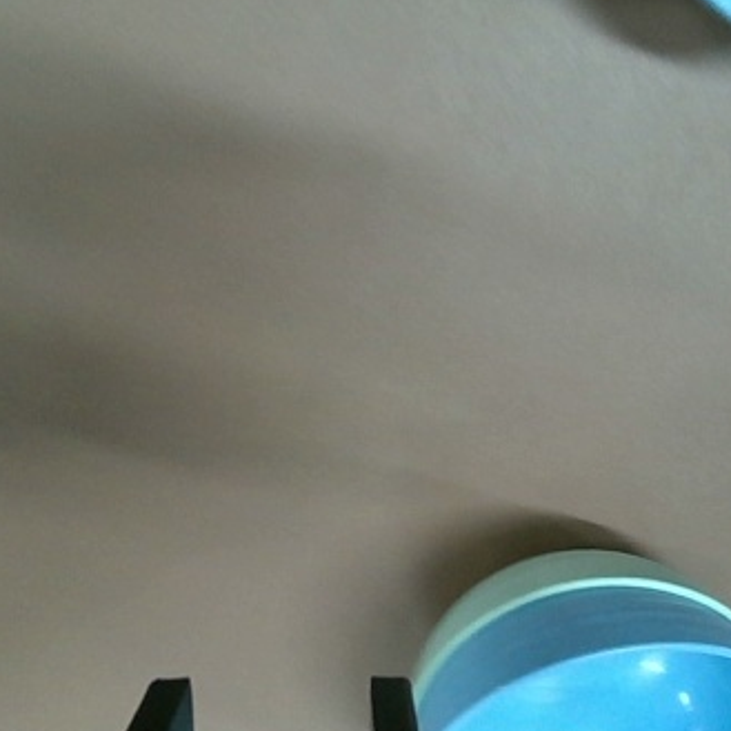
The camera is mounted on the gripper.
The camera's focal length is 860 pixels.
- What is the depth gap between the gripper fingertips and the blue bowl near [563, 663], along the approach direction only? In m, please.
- 0.076 metres
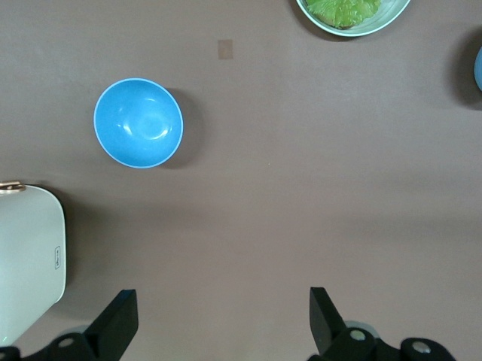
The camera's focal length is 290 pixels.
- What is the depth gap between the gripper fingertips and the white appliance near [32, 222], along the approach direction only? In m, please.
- 0.275 metres
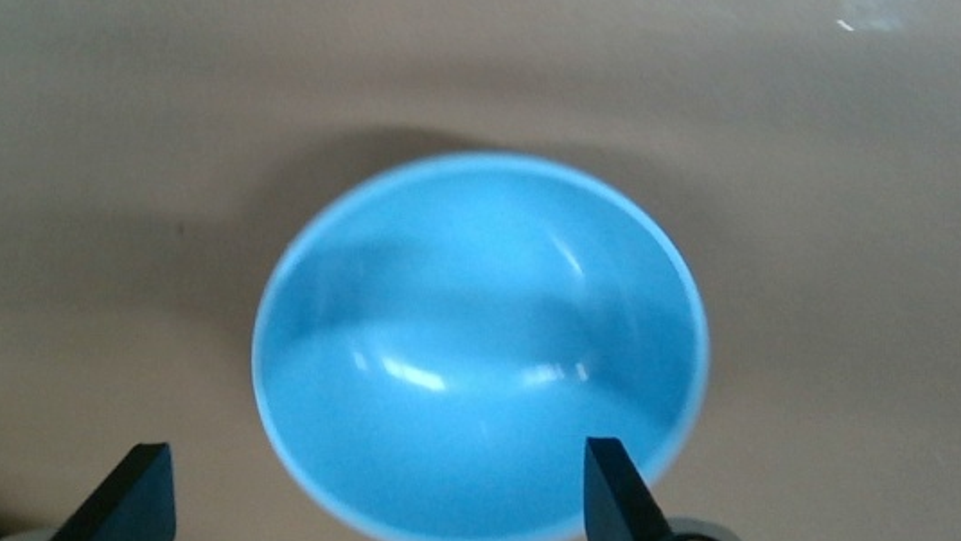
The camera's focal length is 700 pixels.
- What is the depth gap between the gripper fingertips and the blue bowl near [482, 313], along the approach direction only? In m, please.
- 0.090 metres
